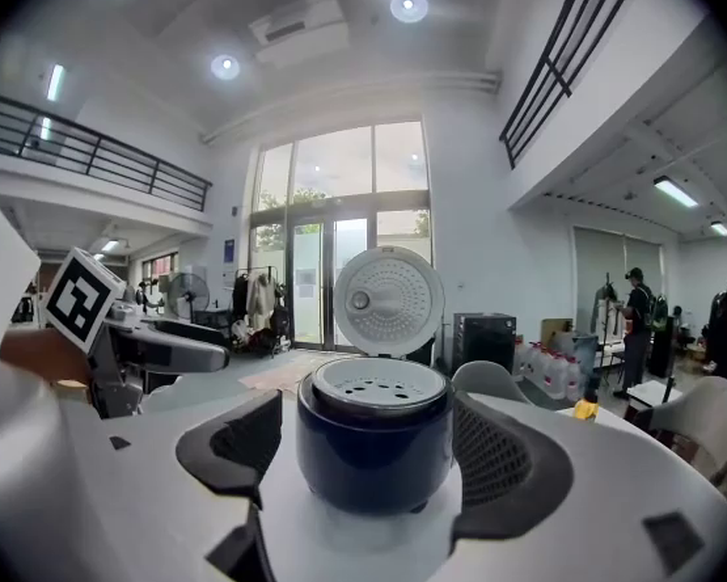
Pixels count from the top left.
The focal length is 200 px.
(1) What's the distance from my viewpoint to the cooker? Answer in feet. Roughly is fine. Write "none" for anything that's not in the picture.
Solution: Approx. 1 ft.
